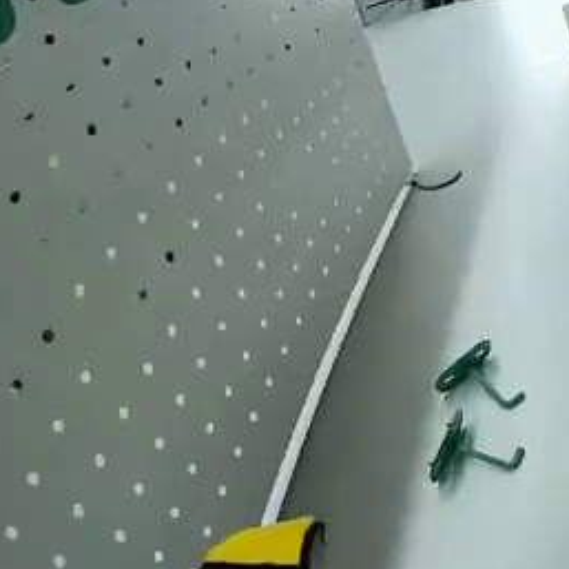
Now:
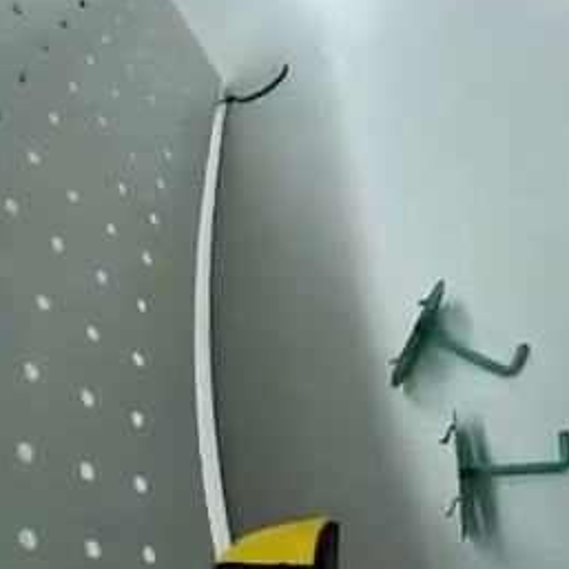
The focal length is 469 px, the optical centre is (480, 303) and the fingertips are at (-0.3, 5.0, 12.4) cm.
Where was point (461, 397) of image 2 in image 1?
[472, 409]
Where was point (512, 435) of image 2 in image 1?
[491, 439]
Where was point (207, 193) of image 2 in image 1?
[371, 256]
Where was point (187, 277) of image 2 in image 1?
[323, 327]
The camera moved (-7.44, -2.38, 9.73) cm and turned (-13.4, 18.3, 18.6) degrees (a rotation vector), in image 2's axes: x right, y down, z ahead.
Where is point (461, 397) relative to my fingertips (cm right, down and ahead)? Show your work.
In image 1: (472, 409)
Lens distortion: small
Corrected for the turn = (472, 409) rotated by (13.4, -18.3, -18.6) degrees = (338, 323)
Shift in x = 338 - 461 = -123 px
Pixels from centre = 338 - 480 = -142 px
Depth = (focal length · move right - pixels from centre · move ahead) / shift = (469 · (-7.44) - (-142) · 9.73) / (-123) = (-3489.36 - (-1381.66)) / (-123) = -2107.7 / (-123) = 17.1 cm
Right of the camera = (x - centre x) · depth / focal length = (461 - 480) · 17.1 / 469 = -0.7 cm
Down from the camera = (y - centre y) · depth / focal length = (397 - 303) · 17.1 / 469 = 3.4 cm
Offset = (right, down, depth) - fingertips = (-0.7, 3.4, 17.1) - (-0.3, 5.0, 12.4) = (-0.4, -1.6, 4.7) cm
If I closed now, would that point be between the fingertips? no
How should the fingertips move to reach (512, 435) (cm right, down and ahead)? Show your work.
In image 1: (491, 439)
Lens distortion: small
Corrected for the turn = (491, 439) rotated by (13.4, -18.3, -18.6) degrees = (367, 343)
Shift in x = 367 - 512 = -145 px
Pixels from centre = 367 - 480 = -113 px
Depth = (focal length · move right - pixels from centre · move ahead) / shift = (469 · (-7.44) - (-113) · 9.73) / (-145) = (-3489.36 - (-1099.49)) / (-145) = -2389.87 / (-145) = 16.5 cm
Right of the camera = (x - centre x) · depth / focal length = (512 - 480) · 16.5 / 469 = 1.1 cm
Down from the camera = (y - centre y) · depth / focal length = (435 - 303) · 16.5 / 469 = 4.6 cm
Offset = (right, down, depth) - fingertips = (1.1, 4.6, 16.5) - (-0.3, 5.0, 12.4) = (1.4, -0.4, 4.1) cm
If I closed now, would that point be between the fingertips? no
